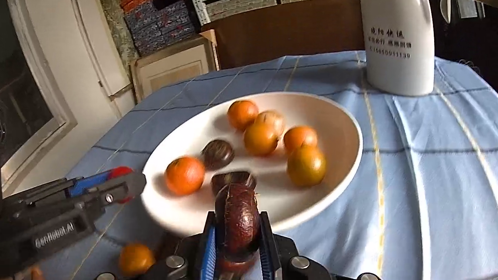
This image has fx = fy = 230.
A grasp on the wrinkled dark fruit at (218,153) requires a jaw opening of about 4 centimetres.
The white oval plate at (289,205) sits 20 centimetres from the camera.
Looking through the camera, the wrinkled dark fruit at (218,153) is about 27 centimetres away.
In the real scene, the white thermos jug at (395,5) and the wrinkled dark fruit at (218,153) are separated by 35 centimetres, point to point.
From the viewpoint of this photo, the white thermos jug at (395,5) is 23 centimetres away.
